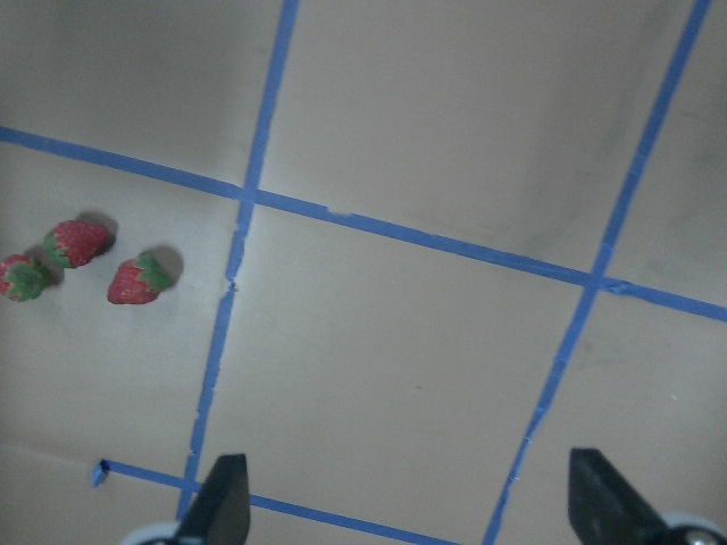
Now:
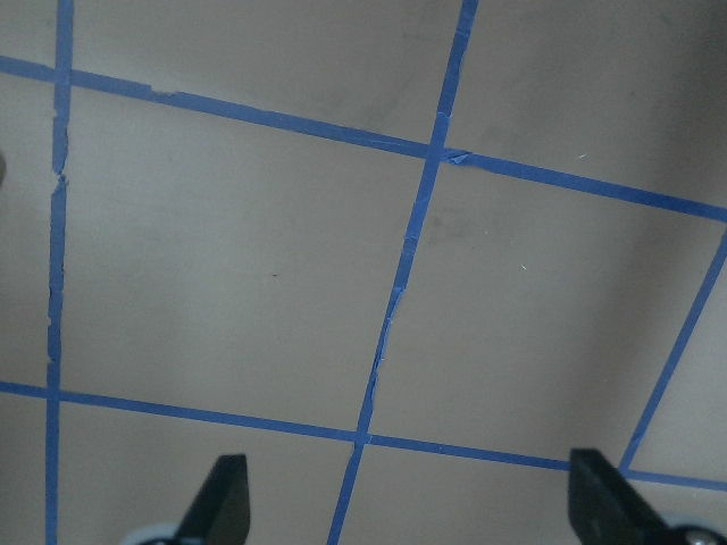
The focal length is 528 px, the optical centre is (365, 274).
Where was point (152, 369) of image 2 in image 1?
[288, 469]
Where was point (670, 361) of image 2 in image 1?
out of view
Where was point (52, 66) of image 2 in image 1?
[241, 186]
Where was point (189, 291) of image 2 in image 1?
[334, 397]
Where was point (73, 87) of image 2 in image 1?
[256, 205]
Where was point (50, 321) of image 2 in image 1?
[198, 416]
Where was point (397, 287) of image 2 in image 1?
[539, 408]
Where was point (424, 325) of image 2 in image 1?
[564, 447]
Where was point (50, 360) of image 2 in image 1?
[191, 452]
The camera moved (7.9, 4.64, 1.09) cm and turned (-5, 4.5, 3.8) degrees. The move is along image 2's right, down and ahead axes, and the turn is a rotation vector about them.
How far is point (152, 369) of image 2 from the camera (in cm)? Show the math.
In image 1: (288, 469)
Lens distortion: small
Without the rotation = (288, 469) rotated by (5, -4.5, -3.8) degrees = (259, 426)
Disparity in x = 259 - 152 = 107 px
Pixels from centre = 259 - 365 = -106 px
Depth = (focal length · move right - pixels from centre · move ahead) / disparity = (528 · 7.9 - (-106) · 1.09) / 107 = (4171.2 - (-115.54)) / 107 = 4286.74 / 107 = 40.1 cm
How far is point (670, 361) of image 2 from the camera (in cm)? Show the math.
In image 1: out of view, so can't triangulate
Depth by eye ≈ 42.9 cm
